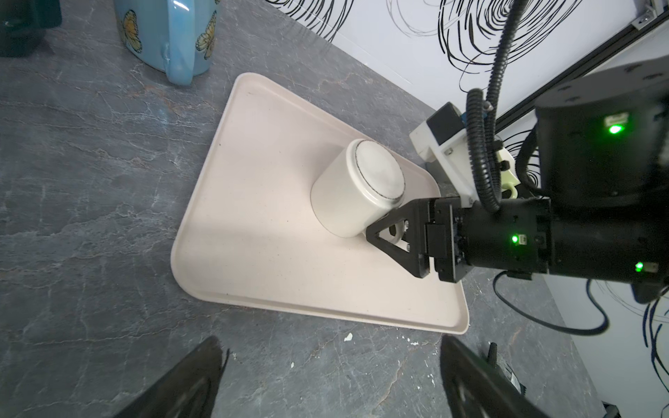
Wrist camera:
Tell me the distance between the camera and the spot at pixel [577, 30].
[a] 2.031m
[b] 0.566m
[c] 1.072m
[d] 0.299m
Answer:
b
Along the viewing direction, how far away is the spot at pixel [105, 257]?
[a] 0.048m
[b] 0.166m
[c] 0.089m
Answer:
b
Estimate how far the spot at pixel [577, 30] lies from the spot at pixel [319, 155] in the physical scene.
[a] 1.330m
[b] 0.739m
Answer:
b
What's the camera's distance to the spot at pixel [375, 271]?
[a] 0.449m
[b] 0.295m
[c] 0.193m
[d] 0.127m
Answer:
b
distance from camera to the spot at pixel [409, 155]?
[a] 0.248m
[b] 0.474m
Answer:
b
